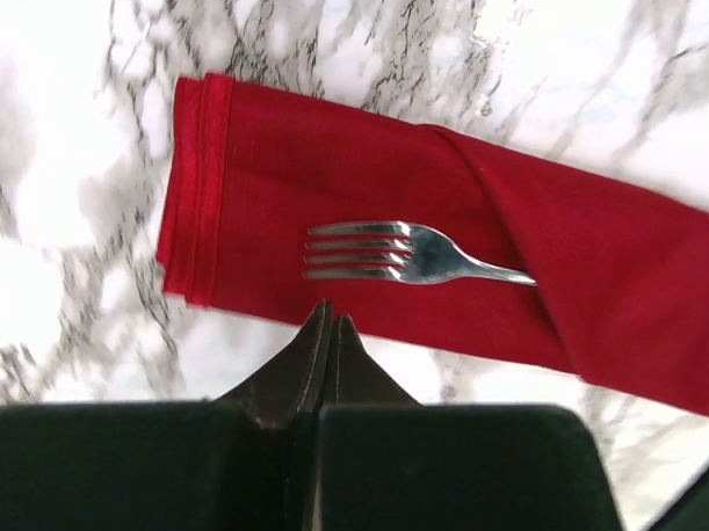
[INFO] the fork at 412,253 distance from the case at 585,273: 6.3 centimetres
[INFO] sensor-to-pixel 494,173 distance: 14.7 centimetres
[INFO] camera depth of the case at 585,273: 16.3 centimetres
